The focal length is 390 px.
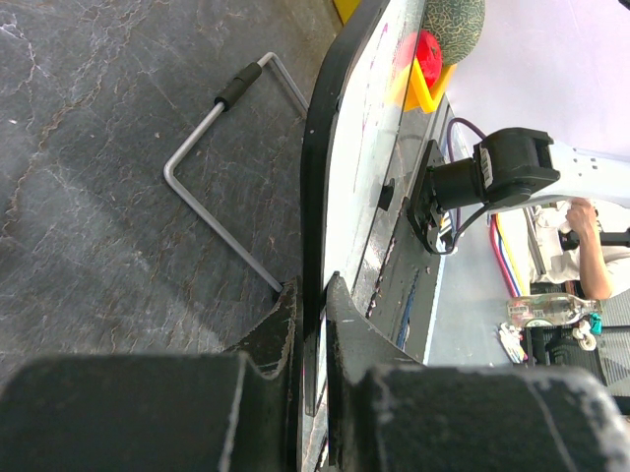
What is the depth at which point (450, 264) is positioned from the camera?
57.2 cm

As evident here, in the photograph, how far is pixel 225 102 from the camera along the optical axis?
24.1cm

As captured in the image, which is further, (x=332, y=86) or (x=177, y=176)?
(x=177, y=176)

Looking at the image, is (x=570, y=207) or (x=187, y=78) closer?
(x=187, y=78)

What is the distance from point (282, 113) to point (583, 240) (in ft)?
4.566

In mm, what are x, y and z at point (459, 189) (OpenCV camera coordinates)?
(179, -62, 499)

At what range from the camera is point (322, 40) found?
1.229 ft

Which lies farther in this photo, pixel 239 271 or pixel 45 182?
pixel 239 271

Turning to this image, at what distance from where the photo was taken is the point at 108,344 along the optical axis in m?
0.162

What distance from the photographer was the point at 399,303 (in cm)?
40.4

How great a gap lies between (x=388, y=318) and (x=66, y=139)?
0.303 metres

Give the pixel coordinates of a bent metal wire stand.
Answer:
(202, 213)

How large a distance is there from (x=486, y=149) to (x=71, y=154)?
0.441 meters

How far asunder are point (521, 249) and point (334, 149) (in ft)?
3.573

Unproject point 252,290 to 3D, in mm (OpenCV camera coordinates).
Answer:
(-42, 33, 236)

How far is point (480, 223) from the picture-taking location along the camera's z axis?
2.612ft

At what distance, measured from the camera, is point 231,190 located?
0.779ft

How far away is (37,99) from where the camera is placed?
15.7 cm
